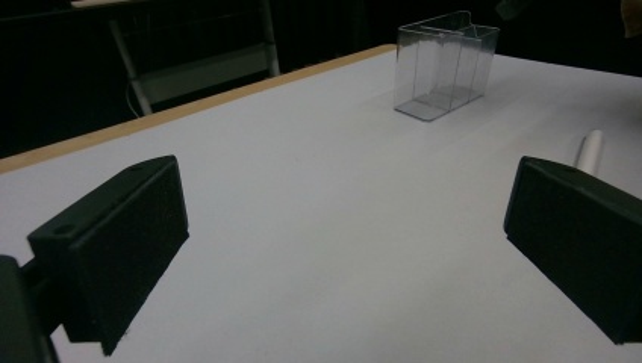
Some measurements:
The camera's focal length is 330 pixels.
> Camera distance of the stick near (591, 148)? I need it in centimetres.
approx. 31.5 cm
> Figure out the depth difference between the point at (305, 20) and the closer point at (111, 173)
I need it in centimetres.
approx. 151.3 cm
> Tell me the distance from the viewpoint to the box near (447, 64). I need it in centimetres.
approx. 37.7 cm
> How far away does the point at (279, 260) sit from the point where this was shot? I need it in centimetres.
approx. 24.8 cm
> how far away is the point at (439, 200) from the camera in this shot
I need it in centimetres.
approx. 29.0 cm
